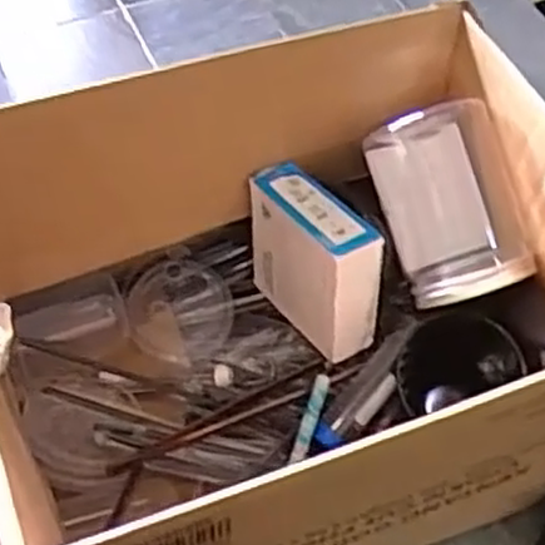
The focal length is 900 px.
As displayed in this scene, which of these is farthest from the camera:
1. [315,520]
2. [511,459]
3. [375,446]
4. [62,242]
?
[62,242]

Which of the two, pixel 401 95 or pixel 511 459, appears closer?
pixel 511 459

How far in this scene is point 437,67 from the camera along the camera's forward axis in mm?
674

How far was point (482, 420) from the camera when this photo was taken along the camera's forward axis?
0.481 m

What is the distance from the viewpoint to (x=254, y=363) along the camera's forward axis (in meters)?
0.710

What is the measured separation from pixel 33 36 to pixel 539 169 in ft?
2.664

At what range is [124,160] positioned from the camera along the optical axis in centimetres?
64.7

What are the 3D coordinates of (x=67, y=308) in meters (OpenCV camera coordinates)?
(-0.163, 0.029, 0.717)

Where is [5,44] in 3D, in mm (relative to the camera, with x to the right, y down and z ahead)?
(-363, -309, 1243)

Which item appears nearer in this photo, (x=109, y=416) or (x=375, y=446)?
(x=375, y=446)

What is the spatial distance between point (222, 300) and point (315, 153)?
15.5 centimetres

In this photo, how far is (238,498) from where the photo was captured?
436 millimetres

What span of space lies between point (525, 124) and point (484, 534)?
31.3 cm

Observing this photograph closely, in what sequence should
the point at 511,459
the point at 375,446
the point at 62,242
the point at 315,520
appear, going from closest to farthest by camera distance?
1. the point at 375,446
2. the point at 315,520
3. the point at 511,459
4. the point at 62,242

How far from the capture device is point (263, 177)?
0.685 meters

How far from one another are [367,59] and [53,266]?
0.276 metres

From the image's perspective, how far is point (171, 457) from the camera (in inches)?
25.51

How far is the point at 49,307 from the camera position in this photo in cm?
71.1

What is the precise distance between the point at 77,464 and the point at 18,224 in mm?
174

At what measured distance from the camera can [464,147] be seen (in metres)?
0.666

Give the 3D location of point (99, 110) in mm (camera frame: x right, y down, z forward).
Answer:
(-116, -108, 612)

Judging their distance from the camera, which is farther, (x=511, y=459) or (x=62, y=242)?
(x=62, y=242)

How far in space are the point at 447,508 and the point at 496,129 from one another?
0.265 metres
